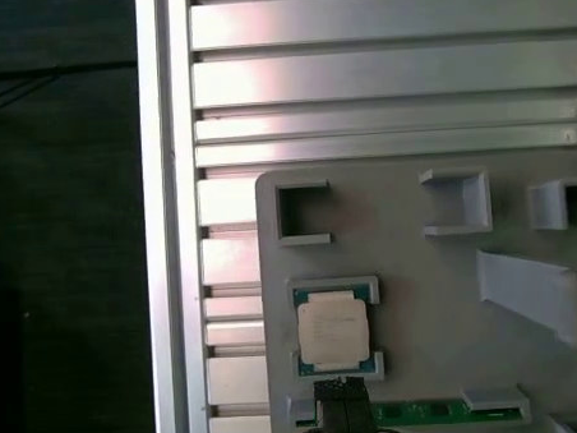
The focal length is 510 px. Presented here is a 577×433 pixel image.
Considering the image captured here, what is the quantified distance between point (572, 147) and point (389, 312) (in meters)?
0.163

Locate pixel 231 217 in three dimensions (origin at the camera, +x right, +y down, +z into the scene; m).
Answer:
(-0.038, 0.001, 0.343)

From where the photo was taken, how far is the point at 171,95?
0.351 metres

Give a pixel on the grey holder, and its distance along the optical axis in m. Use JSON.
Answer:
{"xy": [524, 284], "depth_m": 0.254}

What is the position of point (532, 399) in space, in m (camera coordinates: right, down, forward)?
(0.158, 0.118, 0.321)

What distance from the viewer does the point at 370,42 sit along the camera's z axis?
338mm

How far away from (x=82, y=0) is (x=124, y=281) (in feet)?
2.264

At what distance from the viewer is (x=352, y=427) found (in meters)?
0.128

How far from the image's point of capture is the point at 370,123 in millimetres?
336

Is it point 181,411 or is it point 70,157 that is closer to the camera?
point 181,411

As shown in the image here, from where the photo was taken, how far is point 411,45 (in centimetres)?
33.6

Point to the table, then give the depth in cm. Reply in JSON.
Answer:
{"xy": [415, 19], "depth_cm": 33.3}

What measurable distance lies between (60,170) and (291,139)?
104.4 cm

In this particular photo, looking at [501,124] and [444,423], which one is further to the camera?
[501,124]

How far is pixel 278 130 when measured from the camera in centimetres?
34.1

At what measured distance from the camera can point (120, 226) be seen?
3.961 feet

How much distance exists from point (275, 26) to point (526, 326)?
25.9 centimetres

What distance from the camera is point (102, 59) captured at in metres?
1.229

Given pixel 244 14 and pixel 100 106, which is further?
pixel 100 106
